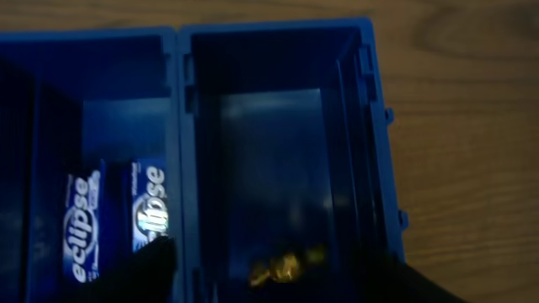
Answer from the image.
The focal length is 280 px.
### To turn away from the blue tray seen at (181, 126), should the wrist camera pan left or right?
right

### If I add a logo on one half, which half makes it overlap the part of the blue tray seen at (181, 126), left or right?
left

